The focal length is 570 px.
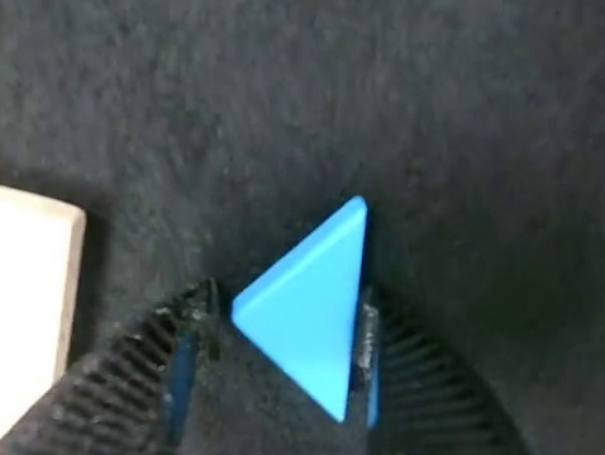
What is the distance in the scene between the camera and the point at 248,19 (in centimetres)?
10.1

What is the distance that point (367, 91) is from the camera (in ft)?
0.350

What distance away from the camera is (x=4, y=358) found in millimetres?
121

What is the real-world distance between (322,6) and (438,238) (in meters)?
0.050

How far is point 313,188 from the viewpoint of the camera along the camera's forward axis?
0.113 meters

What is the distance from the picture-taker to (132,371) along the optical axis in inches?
3.83

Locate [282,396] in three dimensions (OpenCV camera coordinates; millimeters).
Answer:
(-4, 38, 131)

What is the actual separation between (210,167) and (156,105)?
0.015 m

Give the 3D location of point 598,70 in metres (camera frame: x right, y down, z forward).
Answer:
(0.053, -0.028, 0.108)

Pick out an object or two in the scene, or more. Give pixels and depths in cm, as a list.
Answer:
- light blue triangle (305, 302): 11.6 cm

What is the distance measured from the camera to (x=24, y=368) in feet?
0.400

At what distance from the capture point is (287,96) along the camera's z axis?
4.18 inches

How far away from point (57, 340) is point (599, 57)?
118 mm

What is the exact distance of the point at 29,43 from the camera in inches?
3.94
